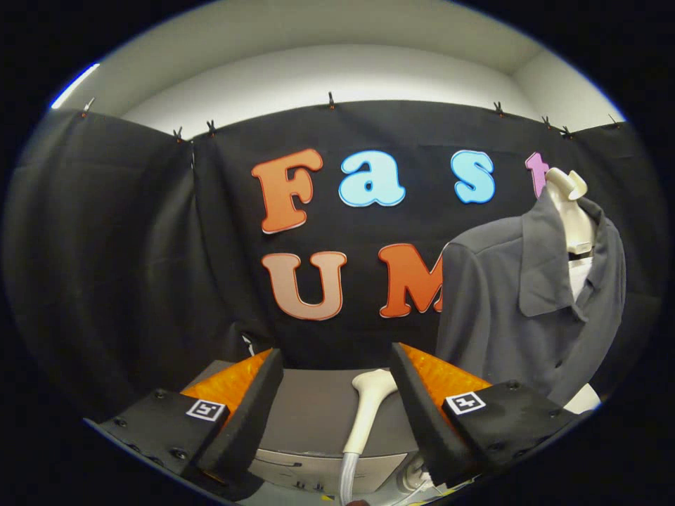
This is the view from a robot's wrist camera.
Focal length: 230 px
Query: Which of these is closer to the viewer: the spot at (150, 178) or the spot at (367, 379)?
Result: The spot at (367, 379)
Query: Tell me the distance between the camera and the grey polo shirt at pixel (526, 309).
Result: ~207 millimeters
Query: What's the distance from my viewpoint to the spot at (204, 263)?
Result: ~927 millimeters
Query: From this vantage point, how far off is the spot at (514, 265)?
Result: ~224 millimeters
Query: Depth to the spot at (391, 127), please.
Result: ~823 millimeters
